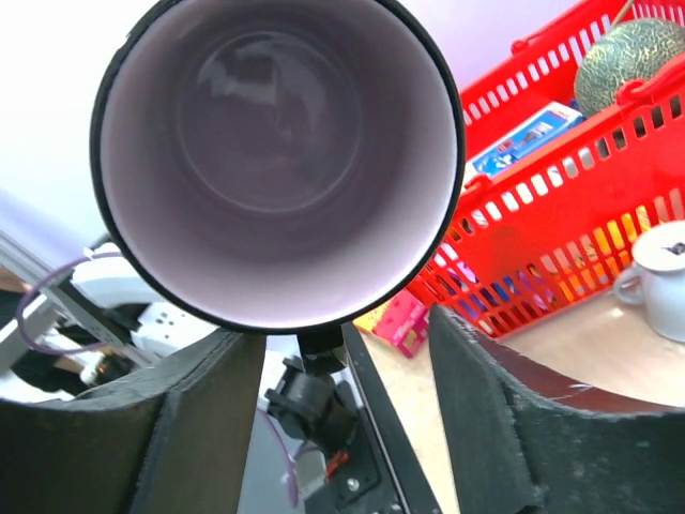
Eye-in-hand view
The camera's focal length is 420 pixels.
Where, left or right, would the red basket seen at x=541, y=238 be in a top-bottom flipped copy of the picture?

Right

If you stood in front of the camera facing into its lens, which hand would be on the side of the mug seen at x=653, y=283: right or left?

Left

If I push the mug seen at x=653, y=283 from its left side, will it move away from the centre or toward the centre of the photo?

Away from the centre

